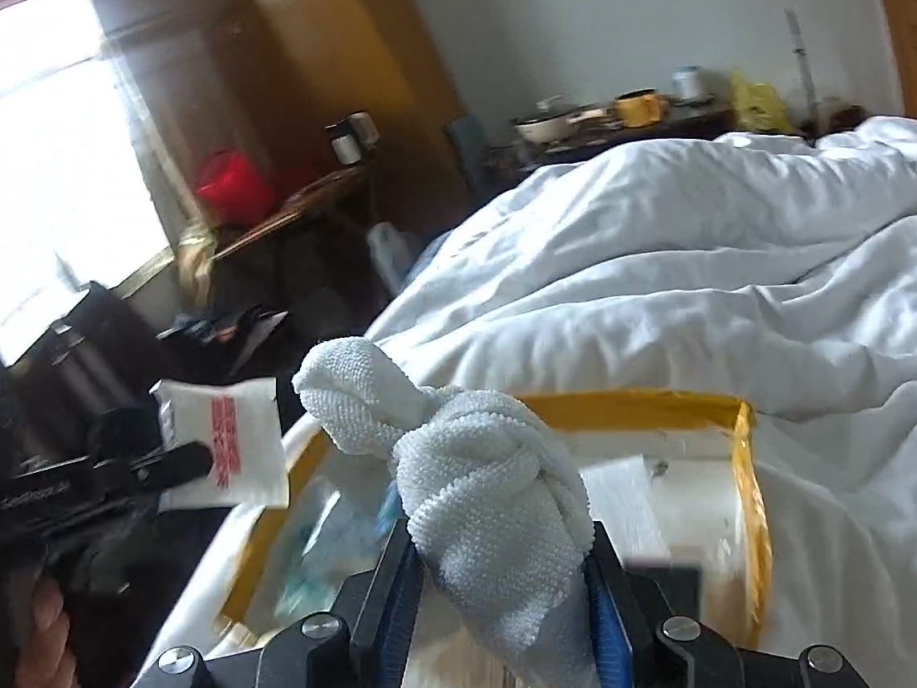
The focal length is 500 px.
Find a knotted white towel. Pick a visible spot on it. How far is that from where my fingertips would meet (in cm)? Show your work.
Where the fingertips would meet: pixel (498, 540), depth ≈ 12.9 cm
Knotted white towel: pixel (478, 461), depth ≈ 10.0 cm
Ahead = object depth − fingertip depth = 10.0 − 12.9 = -2.9 cm
Right of the fingertips ≈ -0.4 cm
Down from the fingertips ≈ -2.5 cm
Distance = √(ahead² + right² + down²) = √((-2.9)² + (-0.4)² + (-2.5)²) = 3.8 cm
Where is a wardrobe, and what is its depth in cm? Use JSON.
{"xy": [342, 51], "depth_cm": 169.7}
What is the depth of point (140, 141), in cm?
147.5
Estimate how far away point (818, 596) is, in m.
0.216
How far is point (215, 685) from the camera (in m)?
0.062
